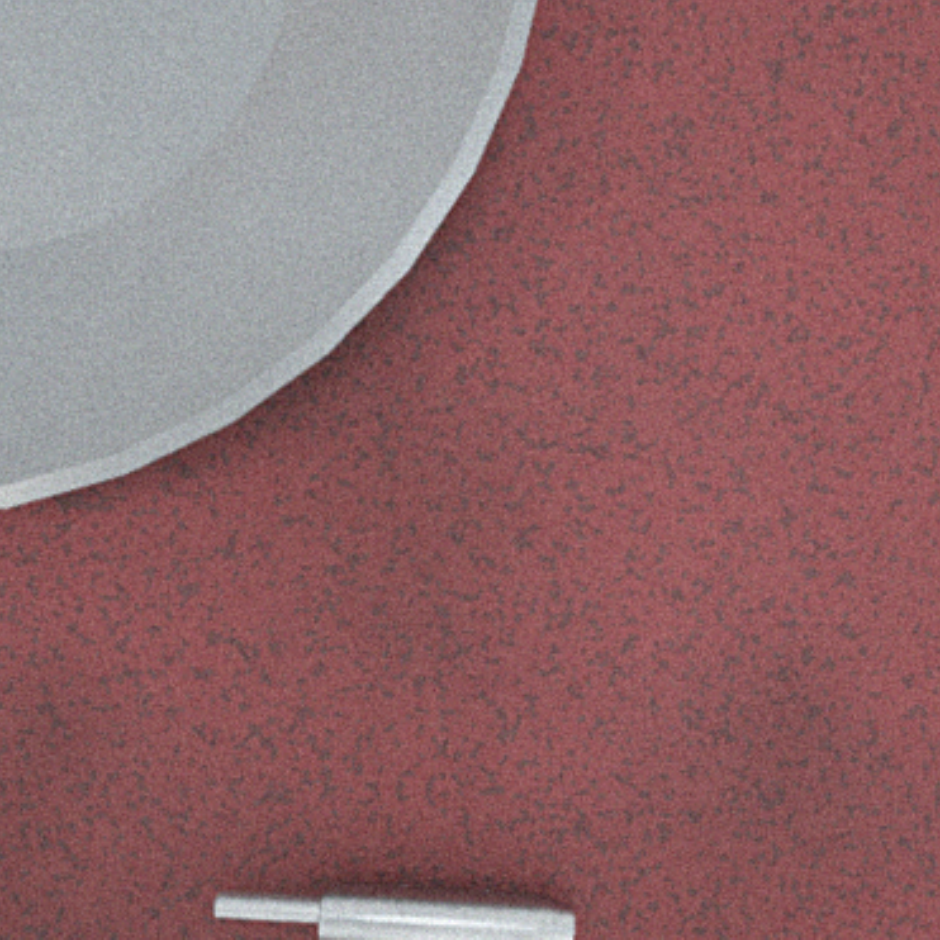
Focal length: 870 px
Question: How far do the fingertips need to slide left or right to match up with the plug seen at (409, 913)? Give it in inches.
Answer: Left: 0.6 inches

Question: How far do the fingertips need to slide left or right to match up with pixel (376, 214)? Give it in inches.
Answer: Left: 0.7 inches

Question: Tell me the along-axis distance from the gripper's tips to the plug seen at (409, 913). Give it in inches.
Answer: 1.8 inches

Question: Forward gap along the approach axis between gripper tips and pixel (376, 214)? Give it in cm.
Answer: 6.0 centimetres

